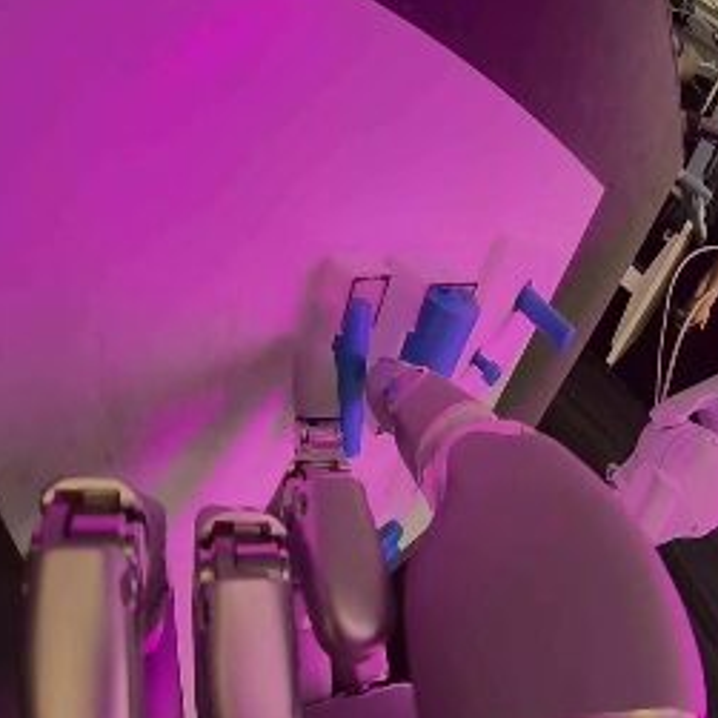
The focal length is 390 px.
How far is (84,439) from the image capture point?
0.094 m

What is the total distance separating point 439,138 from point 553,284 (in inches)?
8.65

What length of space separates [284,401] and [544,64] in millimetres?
171

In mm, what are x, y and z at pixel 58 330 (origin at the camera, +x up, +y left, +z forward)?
(9, 72, 78)

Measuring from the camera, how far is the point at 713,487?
250 mm

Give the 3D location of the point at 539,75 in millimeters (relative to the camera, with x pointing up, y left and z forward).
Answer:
(111, -80, 156)

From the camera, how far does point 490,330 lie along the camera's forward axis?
249mm

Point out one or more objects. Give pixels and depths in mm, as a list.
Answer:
- short block (444, 318): 151 mm
- small peg (539, 313): 241 mm
- white board (141, 155): 77 mm

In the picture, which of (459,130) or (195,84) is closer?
(195,84)

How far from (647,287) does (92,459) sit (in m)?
1.722

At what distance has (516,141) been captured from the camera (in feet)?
0.558

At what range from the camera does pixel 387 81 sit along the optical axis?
111 mm

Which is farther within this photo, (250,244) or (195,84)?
(250,244)

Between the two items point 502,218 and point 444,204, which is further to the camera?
point 502,218

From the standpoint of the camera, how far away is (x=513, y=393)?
42.4cm

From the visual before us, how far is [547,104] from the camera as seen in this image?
0.172 m

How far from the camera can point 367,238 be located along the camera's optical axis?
14.0 centimetres
